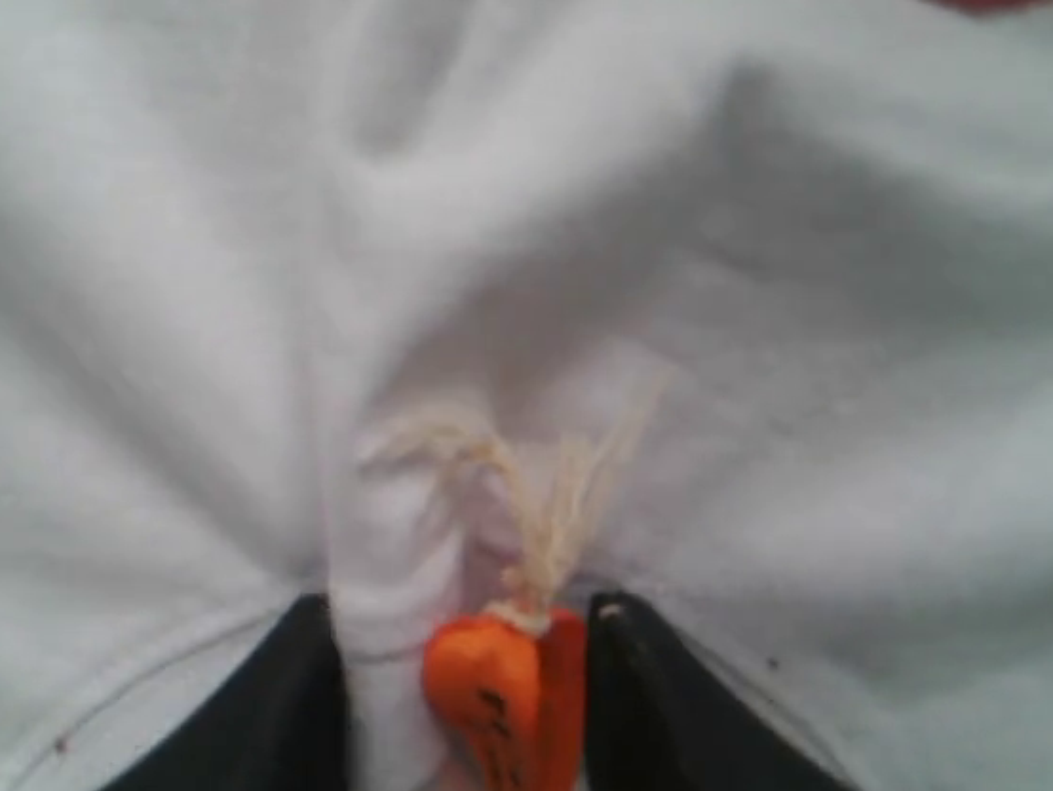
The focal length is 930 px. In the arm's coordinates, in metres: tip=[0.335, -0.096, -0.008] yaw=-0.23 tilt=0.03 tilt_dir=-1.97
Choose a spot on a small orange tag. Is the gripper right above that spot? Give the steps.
Small orange tag: pixel (500, 685)
Spot straight below the gripper: (479, 664)
Gap right in the image ≈ 0.002 m
Gap up in the image ≈ 0.007 m, after correcting for the viewing angle (in raw pixels, the point is below the landing spot)
Image right, in the arm's axes = (cos(yaw), sin(yaw)) = (cos(-0.23), sin(-0.23)) = (0.974, -0.228)
Image up, in the arm's axes = (-sin(yaw), cos(yaw)) = (0.228, 0.974)
Move = gap right × image right + gap up × image up = 0.002 × (0.974, -0.228) + 0.007 × (0.228, 0.974) = (0.004, 0.006) m
Target = tip + move = (0.335, -0.096) + (0.004, 0.006) = (0.339, -0.090) m
Distance to move = √(0.004² + 0.006²) = 0.007 m
Lined up (within 0.02 m)? 0.007 < 0.02, so yes
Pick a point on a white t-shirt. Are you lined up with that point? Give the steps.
White t-shirt: pixel (179, 242)
Spot straight below the gripper: (479, 664)
Gap right in the image ≈ -0.035 m
Gap up in the image ≈ 0.052 m
Image right, in the arm's axes = (cos(yaw), sin(yaw)) = (cos(-0.23), sin(-0.23)) = (0.974, -0.228)
Image up, in the arm's axes = (-sin(yaw), cos(yaw)) = (0.228, 0.974)
Move = gap right × image right + gap up × image up = -0.035 × (0.974, -0.228) + 0.052 × (0.228, 0.974) = (-0.022, 0.059) m
Target = tip + move = (0.335, -0.096) + (-0.022, 0.059) = (0.313, -0.037) m
Distance to move = √((-0.022)² + 0.059²) = 0.063 m
Lined up (within 0.02 m)? 0.063 ≥ 0.02, so no
